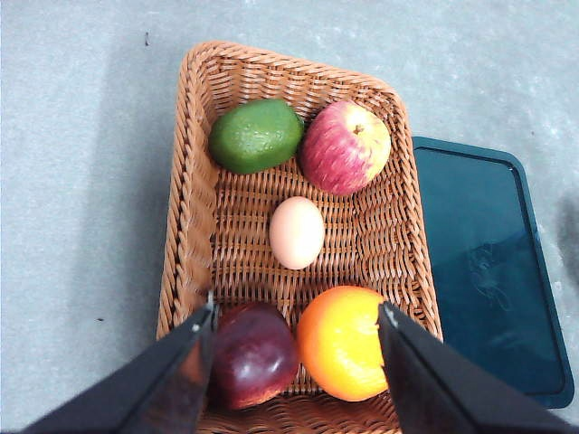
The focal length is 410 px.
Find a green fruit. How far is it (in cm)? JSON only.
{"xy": [256, 136], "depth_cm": 31.1}
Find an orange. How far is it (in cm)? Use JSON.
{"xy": [338, 341], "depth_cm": 27.3}
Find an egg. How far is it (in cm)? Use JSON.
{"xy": [296, 225], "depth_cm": 31.3}
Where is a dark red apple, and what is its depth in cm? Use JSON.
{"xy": [256, 362], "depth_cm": 24.8}
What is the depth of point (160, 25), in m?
0.392
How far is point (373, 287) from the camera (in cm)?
34.5
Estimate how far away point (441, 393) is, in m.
0.081
